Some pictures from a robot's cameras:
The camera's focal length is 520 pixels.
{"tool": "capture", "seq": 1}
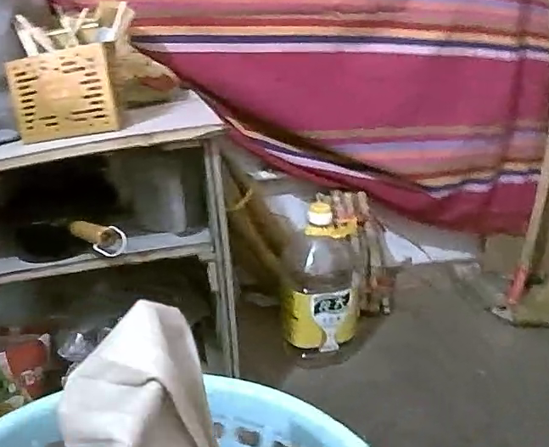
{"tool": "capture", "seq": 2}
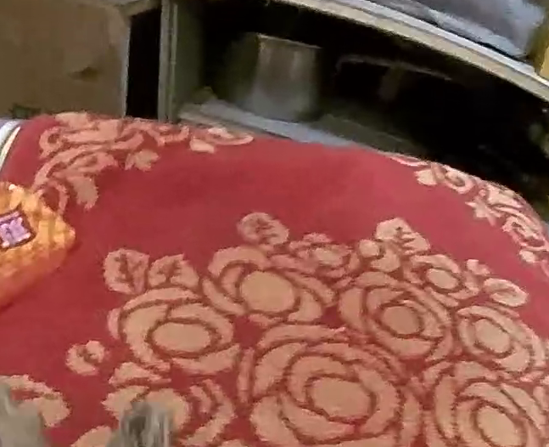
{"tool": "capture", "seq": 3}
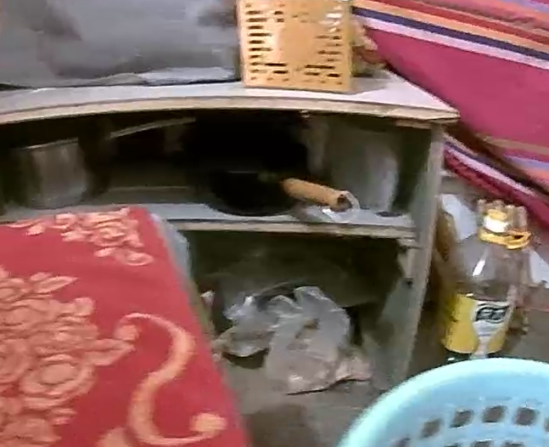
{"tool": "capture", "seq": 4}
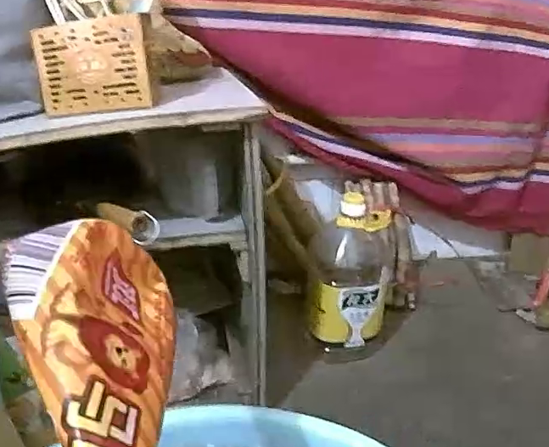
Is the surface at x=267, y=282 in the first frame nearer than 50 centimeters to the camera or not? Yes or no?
no
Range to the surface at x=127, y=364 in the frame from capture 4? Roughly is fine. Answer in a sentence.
It's about 11 centimeters away.
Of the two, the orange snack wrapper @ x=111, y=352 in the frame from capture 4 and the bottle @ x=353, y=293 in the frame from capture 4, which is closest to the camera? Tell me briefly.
The orange snack wrapper.
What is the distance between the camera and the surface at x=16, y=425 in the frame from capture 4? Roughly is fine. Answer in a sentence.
The depth is 52 centimeters.
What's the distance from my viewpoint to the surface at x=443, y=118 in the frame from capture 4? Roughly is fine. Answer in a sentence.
That's 113 centimeters.
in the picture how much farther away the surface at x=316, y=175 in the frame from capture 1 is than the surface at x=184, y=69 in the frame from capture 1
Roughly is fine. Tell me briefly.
By about 20 centimeters.
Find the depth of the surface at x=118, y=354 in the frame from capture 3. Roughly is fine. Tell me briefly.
27 centimeters or so.
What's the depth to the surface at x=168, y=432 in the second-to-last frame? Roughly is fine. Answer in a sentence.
The camera is 22 centimeters from the surface at x=168, y=432 in the second-to-last frame.
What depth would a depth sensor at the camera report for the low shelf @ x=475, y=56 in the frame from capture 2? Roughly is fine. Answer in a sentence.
That's 55 centimeters.
